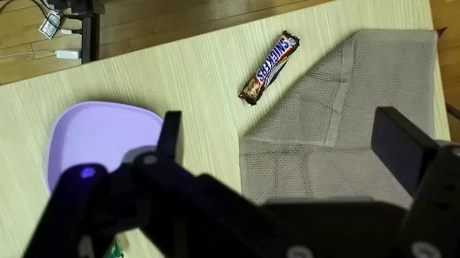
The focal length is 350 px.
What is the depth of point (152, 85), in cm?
55.3
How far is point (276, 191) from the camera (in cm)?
59.5
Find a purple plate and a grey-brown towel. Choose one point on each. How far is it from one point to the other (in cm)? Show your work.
Purple plate: at (102, 136), depth ≈ 55.3 cm
Grey-brown towel: at (397, 73), depth ≈ 58.3 cm
Difference in the image plane ≈ 48.8 cm
Depth difference = 58.3 − 55.3 = 3.0 cm
Distance = √(difference in the image plane² + depth difference²) = √(48.8² + 3.0²) = 48.9 cm
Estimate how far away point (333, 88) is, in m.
0.560
